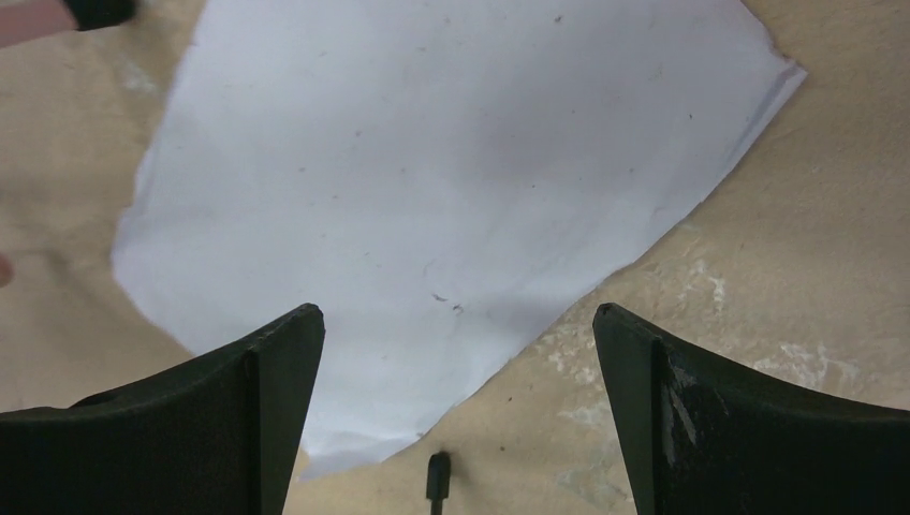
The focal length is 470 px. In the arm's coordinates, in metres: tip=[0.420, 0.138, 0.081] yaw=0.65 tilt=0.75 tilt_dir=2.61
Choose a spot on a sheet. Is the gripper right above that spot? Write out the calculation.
Sheet: pixel (425, 160)
Spot straight below the gripper: (506, 272)
Offset right in the picture ≈ -0.035 m
Offset up in the picture ≈ 0.048 m
Picture right, in the arm's axes = (cos(yaw), sin(yaw)) = (cos(0.65), sin(0.65)) = (0.796, 0.605)
Picture up, in the arm's axes = (-sin(yaw), cos(yaw)) = (-0.605, 0.796)
Move = offset right * picture right + offset up * picture up = -0.035 * (0.796, 0.605) + 0.048 * (-0.605, 0.796) = (-0.057, 0.017) m
Goal = tip + move = (0.420, 0.138) + (-0.057, 0.017) = (0.363, 0.155) m
Length of the move = sqrt((-0.057)^2 + 0.017^2) = 0.059 m
Lined up (within 0.02 m)? 0.059 >= 0.02, so no
